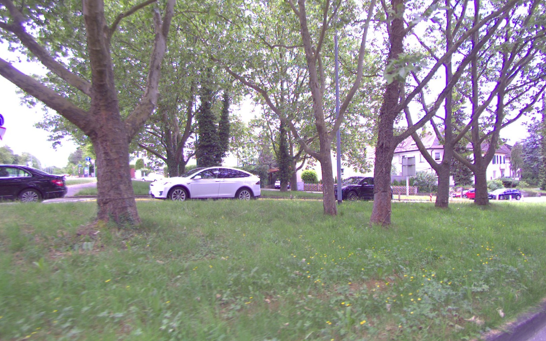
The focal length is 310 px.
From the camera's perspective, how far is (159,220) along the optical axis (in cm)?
652

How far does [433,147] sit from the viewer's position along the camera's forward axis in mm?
49881

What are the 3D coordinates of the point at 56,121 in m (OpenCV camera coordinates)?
(-13.12, -2.84, 18.58)

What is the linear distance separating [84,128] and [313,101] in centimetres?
714

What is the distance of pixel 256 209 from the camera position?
969 centimetres

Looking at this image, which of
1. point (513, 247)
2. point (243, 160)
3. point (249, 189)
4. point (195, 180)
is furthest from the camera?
point (243, 160)

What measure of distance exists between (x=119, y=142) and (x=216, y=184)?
7.48 m

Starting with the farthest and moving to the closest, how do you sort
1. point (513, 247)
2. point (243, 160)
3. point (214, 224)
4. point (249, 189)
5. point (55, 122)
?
1. point (243, 160)
2. point (55, 122)
3. point (249, 189)
4. point (214, 224)
5. point (513, 247)

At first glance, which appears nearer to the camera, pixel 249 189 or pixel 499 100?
pixel 249 189

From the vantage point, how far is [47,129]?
18329 mm

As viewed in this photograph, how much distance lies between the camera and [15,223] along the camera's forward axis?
220 inches

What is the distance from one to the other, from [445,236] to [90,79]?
7481 millimetres

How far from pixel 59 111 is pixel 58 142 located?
1752 centimetres

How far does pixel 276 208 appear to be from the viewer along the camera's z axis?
10.5 metres

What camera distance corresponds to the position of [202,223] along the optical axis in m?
7.14

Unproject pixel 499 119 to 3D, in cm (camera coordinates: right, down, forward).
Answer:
(1216, -266, 1726)

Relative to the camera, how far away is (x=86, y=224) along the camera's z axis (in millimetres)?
5894

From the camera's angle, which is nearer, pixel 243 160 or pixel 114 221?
pixel 114 221

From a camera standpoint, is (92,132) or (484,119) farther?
(484,119)

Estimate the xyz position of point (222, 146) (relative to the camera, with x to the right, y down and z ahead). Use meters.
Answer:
(-4.80, -2.19, 29.38)

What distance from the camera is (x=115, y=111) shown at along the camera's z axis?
616 centimetres

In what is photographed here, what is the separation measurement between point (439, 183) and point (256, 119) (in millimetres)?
23024

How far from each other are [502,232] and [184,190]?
1050 cm
